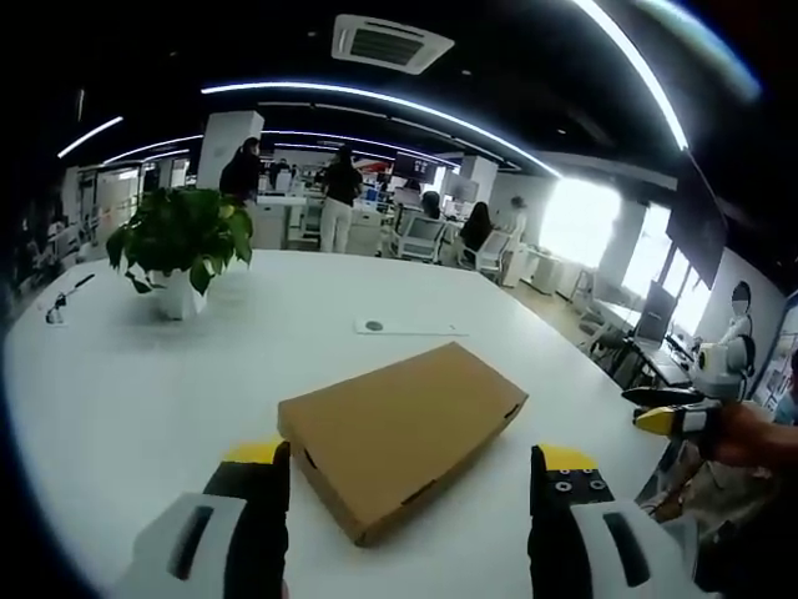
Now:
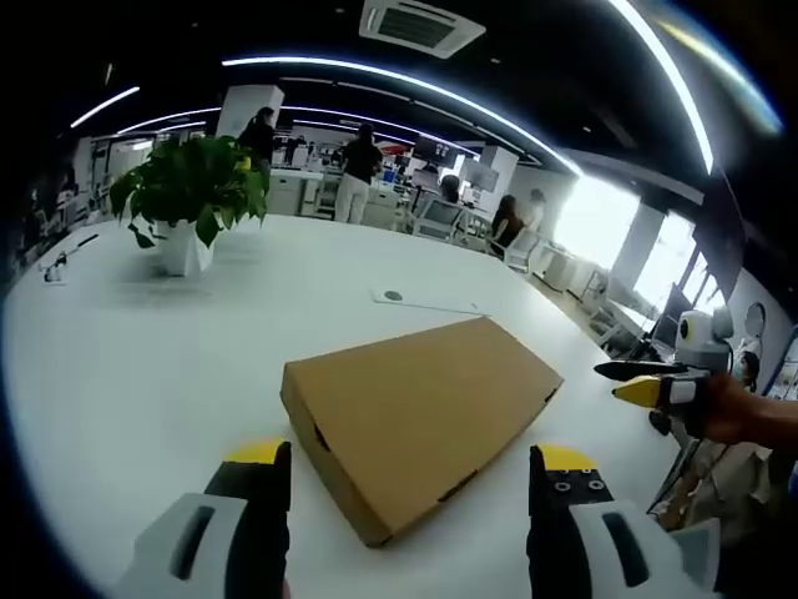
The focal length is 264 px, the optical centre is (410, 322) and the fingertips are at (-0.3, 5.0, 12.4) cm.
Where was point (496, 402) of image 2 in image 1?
[459, 421]
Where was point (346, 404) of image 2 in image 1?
[330, 433]
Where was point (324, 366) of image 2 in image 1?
[314, 401]
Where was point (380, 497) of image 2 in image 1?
[359, 502]
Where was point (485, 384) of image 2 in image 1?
[450, 407]
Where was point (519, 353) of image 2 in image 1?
[486, 375]
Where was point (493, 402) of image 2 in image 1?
[456, 421]
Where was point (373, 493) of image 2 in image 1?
[353, 500]
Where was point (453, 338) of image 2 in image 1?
[428, 366]
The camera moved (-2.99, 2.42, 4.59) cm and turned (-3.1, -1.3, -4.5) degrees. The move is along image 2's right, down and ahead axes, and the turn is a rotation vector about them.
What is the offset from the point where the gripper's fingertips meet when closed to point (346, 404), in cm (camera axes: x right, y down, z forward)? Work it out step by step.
In image 1: (330, 433)
Lens distortion: too large to triangulate
Depth ≈ 18.9 cm
Right of the camera ≈ -4.9 cm
Down from the camera ≈ 6.2 cm
From the fingertips = (right, down, depth) - fingertips = (-4.9, 6.2, 18.9) - (-0.3, 5.0, 12.4) = (-4.6, 1.2, 6.5) cm
Would closing now pinch that exact spot? no
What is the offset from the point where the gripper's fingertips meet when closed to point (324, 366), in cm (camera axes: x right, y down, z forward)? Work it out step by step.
In image 1: (314, 401)
Lens distortion: too large to triangulate
Depth ≈ 21.5 cm
Right of the camera ≈ -7.3 cm
Down from the camera ≈ 3.7 cm
From the fingertips = (right, down, depth) - fingertips = (-7.3, 3.7, 21.5) - (-0.3, 5.0, 12.4) = (-7.0, -1.3, 9.1) cm
Would closing now pinch that exact spot? no
